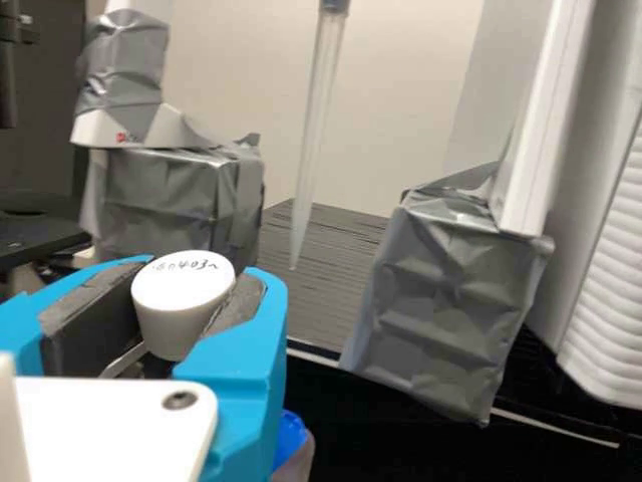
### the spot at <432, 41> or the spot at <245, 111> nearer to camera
the spot at <432, 41>

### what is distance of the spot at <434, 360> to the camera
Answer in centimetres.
26.2cm

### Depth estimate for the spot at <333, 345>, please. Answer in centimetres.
31.6cm

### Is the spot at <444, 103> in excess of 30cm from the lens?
yes

